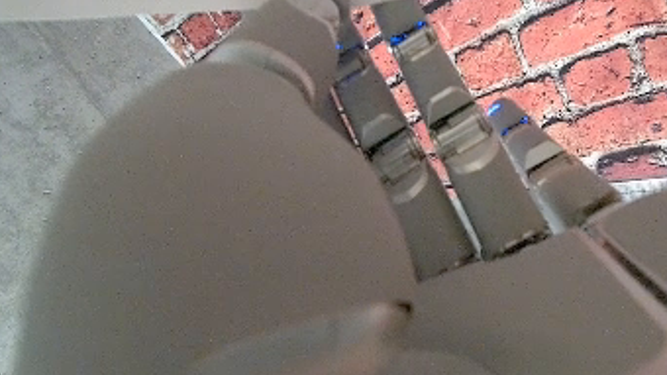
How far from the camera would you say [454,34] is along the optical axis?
563 millimetres

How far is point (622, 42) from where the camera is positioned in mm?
437

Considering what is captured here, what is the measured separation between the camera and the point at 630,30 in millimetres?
423

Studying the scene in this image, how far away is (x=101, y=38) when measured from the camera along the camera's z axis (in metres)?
0.911

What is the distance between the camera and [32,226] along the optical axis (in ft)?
2.695

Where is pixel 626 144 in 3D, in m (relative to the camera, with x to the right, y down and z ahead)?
(0.376, -0.050, 0.491)

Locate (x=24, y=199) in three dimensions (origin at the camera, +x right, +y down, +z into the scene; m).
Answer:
(-0.473, 0.013, 0.816)

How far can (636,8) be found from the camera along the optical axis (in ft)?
1.324

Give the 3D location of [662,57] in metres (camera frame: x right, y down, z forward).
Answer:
(0.365, -0.132, 0.413)

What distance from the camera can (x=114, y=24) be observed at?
92.7 centimetres

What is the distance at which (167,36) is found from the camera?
3.180 feet

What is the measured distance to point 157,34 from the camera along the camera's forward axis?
975 mm
